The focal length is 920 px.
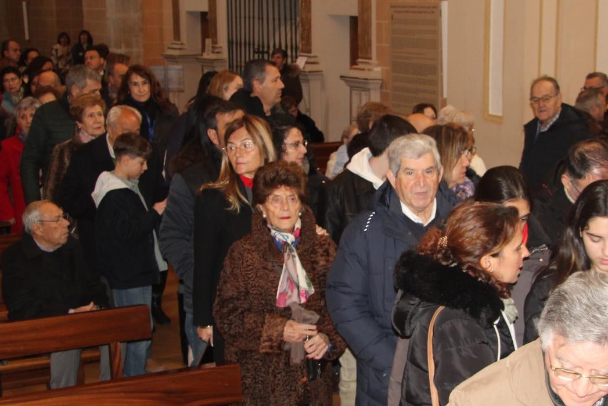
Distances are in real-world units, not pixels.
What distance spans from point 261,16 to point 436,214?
34.4 ft

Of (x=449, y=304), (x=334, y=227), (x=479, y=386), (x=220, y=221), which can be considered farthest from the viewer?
(x=334, y=227)

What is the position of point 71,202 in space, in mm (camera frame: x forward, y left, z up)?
(5671, 1394, 3)

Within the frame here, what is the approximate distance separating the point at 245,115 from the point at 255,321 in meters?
1.13

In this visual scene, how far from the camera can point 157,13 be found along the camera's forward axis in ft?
59.7

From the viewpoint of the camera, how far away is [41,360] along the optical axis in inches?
217

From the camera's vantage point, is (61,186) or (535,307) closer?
(535,307)

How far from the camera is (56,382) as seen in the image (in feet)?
16.4

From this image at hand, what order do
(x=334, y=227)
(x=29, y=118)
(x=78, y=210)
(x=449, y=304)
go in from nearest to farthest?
(x=449, y=304) → (x=334, y=227) → (x=78, y=210) → (x=29, y=118)

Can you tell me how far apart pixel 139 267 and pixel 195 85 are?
36.8ft

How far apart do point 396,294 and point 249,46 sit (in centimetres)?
1115

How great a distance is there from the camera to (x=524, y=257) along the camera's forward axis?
2.85 metres

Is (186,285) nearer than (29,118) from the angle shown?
Yes

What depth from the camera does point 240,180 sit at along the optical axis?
13.8 feet

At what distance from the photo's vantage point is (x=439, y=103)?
9.40 metres

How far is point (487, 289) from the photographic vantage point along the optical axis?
2.60 meters

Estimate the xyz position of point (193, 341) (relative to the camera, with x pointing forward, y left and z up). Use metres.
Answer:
(4.64, 0.55, -0.69)

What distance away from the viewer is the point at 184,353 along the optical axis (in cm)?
530

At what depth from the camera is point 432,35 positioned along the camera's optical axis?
9.39m

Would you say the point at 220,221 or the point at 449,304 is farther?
the point at 220,221

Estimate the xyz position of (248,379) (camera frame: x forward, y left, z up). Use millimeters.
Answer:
(3743, 222, -715)

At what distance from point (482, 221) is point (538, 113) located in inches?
156

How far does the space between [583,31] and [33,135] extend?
4776 millimetres
